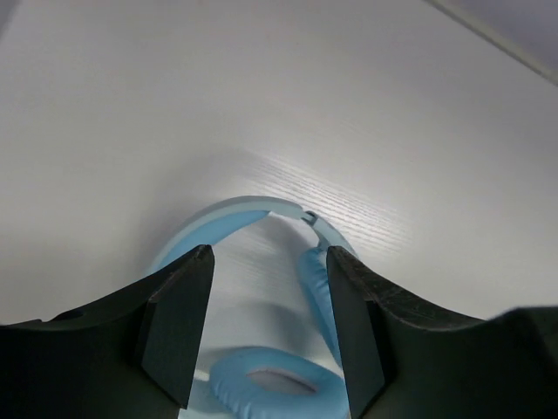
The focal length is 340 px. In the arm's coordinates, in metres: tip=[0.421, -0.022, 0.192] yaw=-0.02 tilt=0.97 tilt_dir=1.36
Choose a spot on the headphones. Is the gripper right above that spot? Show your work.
Headphones: at (204, 230)
Where the gripper would land: (224, 242)
Gap right in the image: about -0.019 m
Gap up in the image: about 0.011 m
Image right, in the arm's axes = (cos(yaw), sin(yaw)) = (cos(-0.02), sin(-0.02)) = (1.000, -0.020)
Image up, in the arm's axes = (-sin(yaw), cos(yaw)) = (0.020, 1.000)
Move = gap right * image right + gap up * image up = -0.019 * (1.000, -0.020) + 0.011 * (0.020, 1.000) = (-0.019, 0.011) m
Target = tip + move = (0.421, -0.022) + (-0.019, 0.011) = (0.402, -0.011) m
Length of the move = sqrt((-0.019)^2 + 0.011^2) = 0.022 m
Lined up (within 0.02 m)? 0.022 >= 0.02, so no
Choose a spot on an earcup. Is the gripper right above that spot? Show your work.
Earcup: at (235, 367)
Where the gripper would land: (224, 242)
Gap right in the image: about 0.008 m
Gap up in the image: about -0.110 m
Image right, in the arm's axes = (cos(yaw), sin(yaw)) = (cos(-0.02), sin(-0.02)) = (1.000, -0.020)
Image up, in the arm's axes = (-sin(yaw), cos(yaw)) = (0.020, 1.000)
Move = gap right * image right + gap up * image up = 0.008 * (1.000, -0.020) + (-0.110) * (0.020, 1.000) = (0.006, -0.110) m
Target = tip + move = (0.421, -0.022) + (0.006, -0.110) = (0.427, -0.132) m
Length of the move = sqrt(0.006^2 + (-0.110)^2) = 0.110 m
Lined up (within 0.02 m)? 0.110 >= 0.02, so no
